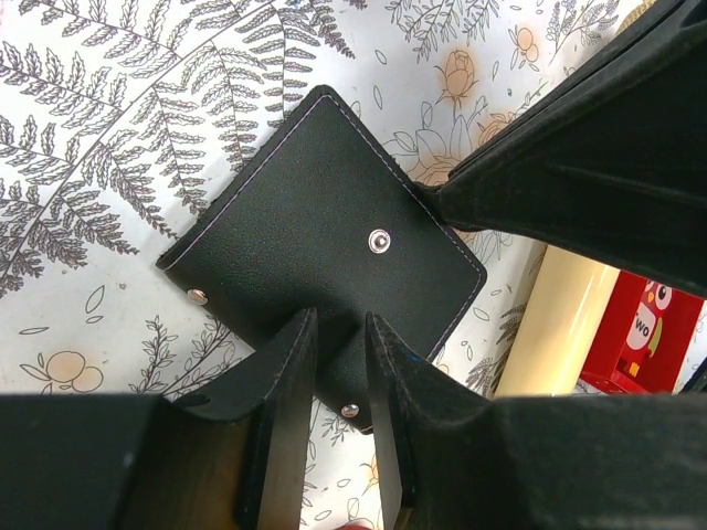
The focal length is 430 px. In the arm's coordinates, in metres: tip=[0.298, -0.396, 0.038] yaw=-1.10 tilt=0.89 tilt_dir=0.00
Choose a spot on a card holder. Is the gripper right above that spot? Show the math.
Card holder: pixel (323, 225)
Where the gripper would land: (335, 319)
Offset right in the picture ~ -0.006 m
Offset up in the picture ~ 0.032 m
Picture right, in the arm's axes = (cos(yaw), sin(yaw)) = (cos(-1.10), sin(-1.10)) = (0.454, -0.891)
Picture up, in the arm's axes = (-sin(yaw), cos(yaw)) = (0.891, 0.454)
Move = offset right * picture right + offset up * picture up = -0.006 * (0.454, -0.891) + 0.032 * (0.891, 0.454) = (0.026, 0.020) m
Target = tip + move = (0.298, -0.396) + (0.026, 0.020) = (0.324, -0.376) m
Length of the move = sqrt(0.026**2 + 0.020**2) = 0.033 m
Lined up (within 0.02 m)? 0.033 >= 0.02, so no
